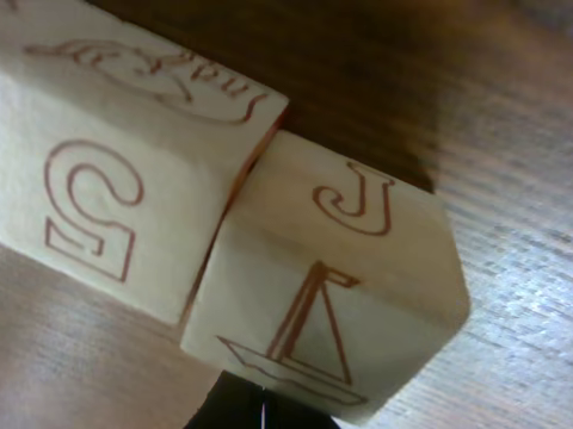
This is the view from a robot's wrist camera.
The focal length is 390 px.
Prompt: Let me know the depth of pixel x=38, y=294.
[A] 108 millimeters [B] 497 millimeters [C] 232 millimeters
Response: A

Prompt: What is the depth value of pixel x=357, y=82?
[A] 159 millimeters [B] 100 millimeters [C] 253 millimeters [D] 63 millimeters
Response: D

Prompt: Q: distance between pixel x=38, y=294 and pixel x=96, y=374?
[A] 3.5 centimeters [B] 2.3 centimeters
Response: A

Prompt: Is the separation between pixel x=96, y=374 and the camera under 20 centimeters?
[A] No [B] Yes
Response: B

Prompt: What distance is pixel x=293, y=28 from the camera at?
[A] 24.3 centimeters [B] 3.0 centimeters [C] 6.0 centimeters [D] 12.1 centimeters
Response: C

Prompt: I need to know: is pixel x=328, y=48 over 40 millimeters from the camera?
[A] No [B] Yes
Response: B

